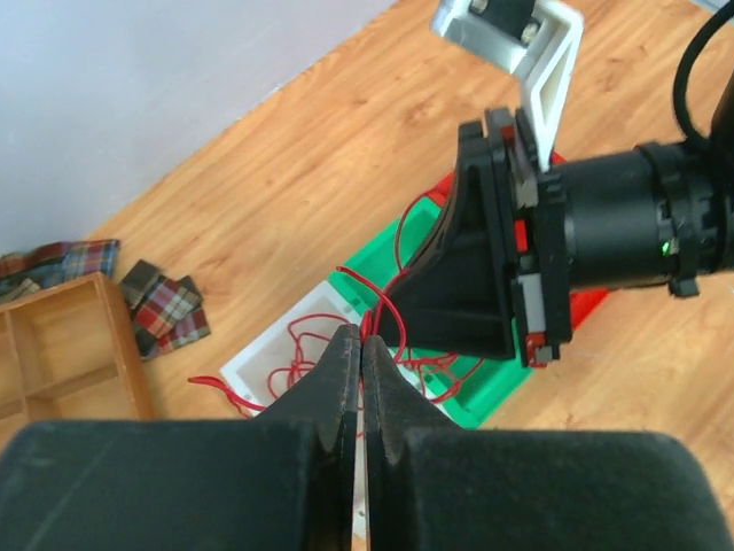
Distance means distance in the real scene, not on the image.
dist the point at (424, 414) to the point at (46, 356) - 52 cm.
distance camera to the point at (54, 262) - 54 cm.
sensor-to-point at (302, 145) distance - 59 cm.
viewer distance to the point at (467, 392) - 44 cm.
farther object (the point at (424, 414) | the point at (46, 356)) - The point at (46, 356).
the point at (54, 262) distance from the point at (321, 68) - 39 cm.
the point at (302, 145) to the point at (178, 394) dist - 31 cm.
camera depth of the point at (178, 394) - 49 cm.
